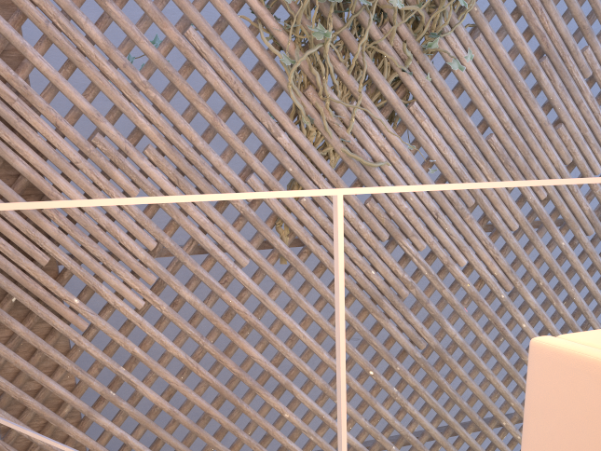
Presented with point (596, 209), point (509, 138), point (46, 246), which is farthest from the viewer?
point (596, 209)

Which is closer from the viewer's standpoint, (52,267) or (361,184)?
(52,267)

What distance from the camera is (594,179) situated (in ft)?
3.93

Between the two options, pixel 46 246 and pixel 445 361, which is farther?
pixel 445 361

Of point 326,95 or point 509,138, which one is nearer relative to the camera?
point 326,95

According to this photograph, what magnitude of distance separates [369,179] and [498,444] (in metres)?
1.19

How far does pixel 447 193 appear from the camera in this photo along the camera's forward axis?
2.84 m

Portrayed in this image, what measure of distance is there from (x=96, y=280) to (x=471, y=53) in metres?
1.29

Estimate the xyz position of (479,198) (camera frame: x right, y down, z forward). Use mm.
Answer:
(631, -83, 2896)

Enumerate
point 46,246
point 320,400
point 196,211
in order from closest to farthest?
point 46,246
point 196,211
point 320,400

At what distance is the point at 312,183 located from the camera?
2622 millimetres

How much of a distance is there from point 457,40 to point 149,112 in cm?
106

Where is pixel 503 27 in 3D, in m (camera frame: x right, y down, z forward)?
(0.69, -0.62, 2.97)

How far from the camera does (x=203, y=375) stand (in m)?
2.47

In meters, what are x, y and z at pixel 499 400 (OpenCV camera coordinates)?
(1.21, 1.01, 4.57)

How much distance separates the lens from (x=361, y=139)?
269 cm

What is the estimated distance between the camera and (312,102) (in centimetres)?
261

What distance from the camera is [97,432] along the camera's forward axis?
3807 mm

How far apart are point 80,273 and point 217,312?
1.72 meters

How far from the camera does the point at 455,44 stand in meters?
2.82

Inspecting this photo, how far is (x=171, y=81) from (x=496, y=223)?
1241 mm

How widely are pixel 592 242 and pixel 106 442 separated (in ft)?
6.77

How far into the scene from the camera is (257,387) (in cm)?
255
